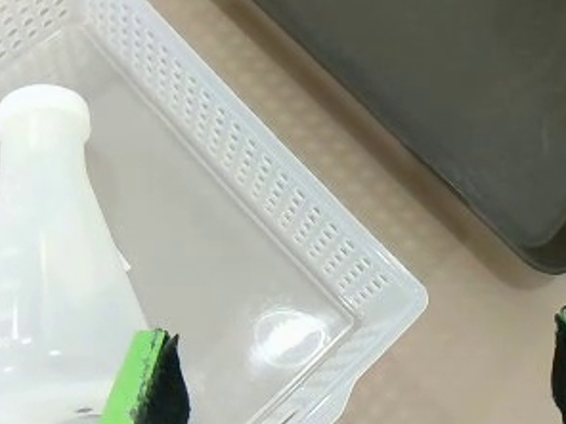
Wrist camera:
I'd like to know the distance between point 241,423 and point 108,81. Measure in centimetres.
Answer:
21.9 centimetres
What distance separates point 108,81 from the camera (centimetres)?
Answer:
41.5 centimetres
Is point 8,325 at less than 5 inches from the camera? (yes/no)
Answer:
no
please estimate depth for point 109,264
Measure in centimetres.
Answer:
33.0 centimetres
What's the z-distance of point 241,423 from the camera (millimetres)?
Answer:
370 millimetres
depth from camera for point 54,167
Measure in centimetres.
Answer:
34.0 centimetres
